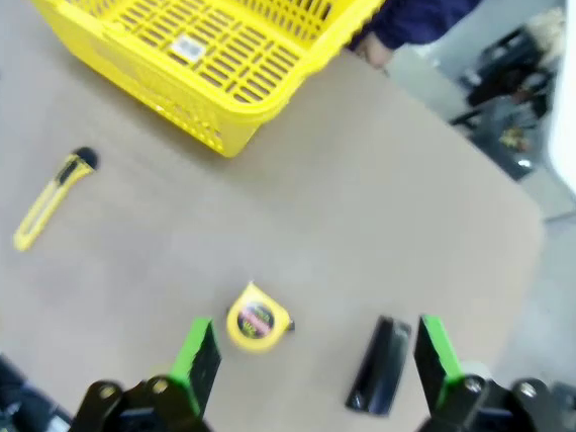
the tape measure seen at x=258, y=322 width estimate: 6.0 cm.
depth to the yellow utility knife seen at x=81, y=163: 35.5 cm.
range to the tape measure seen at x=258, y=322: 36.2 cm.
